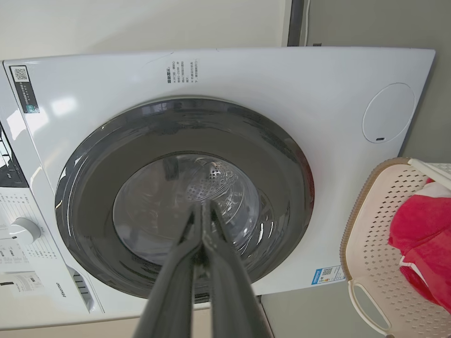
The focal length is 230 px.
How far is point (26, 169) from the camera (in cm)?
40.3
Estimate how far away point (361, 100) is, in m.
0.37
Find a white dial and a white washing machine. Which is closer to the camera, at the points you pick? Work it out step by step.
White dial: pixel (24, 230), depth ≈ 45.7 cm
White washing machine: pixel (113, 136), depth ≈ 33.3 cm
Compare the depths: 33.3 < 45.7
Answer: white washing machine
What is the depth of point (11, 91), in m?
0.34
